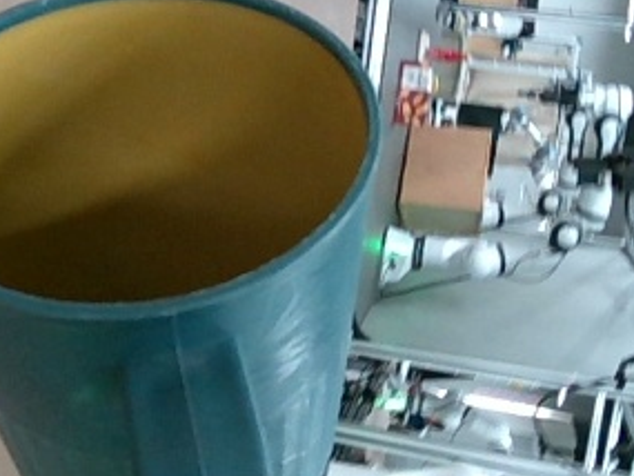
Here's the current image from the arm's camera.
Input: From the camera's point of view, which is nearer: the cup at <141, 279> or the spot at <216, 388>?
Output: spot at <216, 388>
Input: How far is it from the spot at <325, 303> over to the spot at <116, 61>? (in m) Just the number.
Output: 0.066
